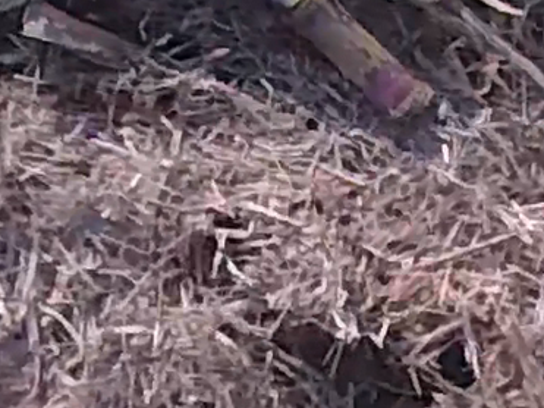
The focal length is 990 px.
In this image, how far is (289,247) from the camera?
546 millimetres

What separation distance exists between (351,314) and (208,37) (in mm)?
182

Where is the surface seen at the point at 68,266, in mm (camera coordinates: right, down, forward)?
(-117, 35, 579)

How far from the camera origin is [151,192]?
56.9 cm

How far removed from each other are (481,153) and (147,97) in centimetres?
20.1

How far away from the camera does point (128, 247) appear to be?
57.3 centimetres

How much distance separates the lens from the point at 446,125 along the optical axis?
23.15 inches

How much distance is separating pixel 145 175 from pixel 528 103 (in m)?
0.237

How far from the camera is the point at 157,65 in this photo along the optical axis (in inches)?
22.75

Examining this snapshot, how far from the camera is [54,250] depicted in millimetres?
579

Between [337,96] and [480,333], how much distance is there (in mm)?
163

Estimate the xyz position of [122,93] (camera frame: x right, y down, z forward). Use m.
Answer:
(-0.089, -0.067, 0.592)

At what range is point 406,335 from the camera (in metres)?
0.584

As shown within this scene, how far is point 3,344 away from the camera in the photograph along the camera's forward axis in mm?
576

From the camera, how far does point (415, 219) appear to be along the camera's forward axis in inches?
23.10

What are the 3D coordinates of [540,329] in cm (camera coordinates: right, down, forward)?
(15.2, 7.1, 55.9)
